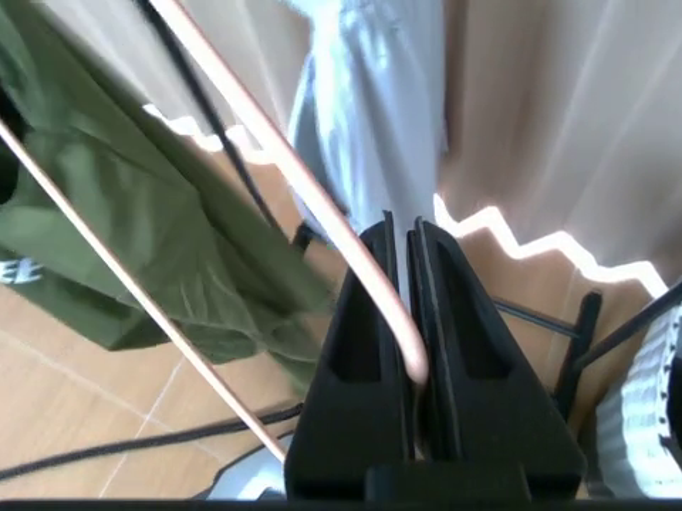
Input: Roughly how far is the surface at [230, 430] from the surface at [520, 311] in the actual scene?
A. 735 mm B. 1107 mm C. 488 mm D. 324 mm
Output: A. 735 mm
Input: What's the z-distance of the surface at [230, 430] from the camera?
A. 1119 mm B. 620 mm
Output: A. 1119 mm
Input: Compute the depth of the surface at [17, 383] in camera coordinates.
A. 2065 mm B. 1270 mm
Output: B. 1270 mm
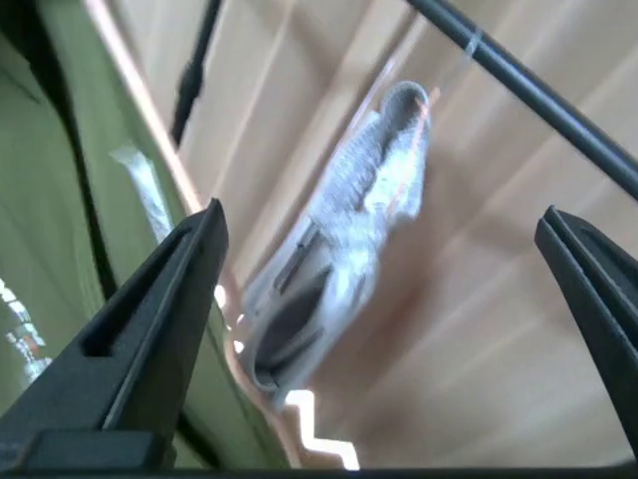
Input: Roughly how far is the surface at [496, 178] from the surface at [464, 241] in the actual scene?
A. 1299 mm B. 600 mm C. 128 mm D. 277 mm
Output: C. 128 mm
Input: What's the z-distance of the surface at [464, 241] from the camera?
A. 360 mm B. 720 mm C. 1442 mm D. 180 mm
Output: B. 720 mm
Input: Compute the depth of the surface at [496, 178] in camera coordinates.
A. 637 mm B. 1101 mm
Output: A. 637 mm
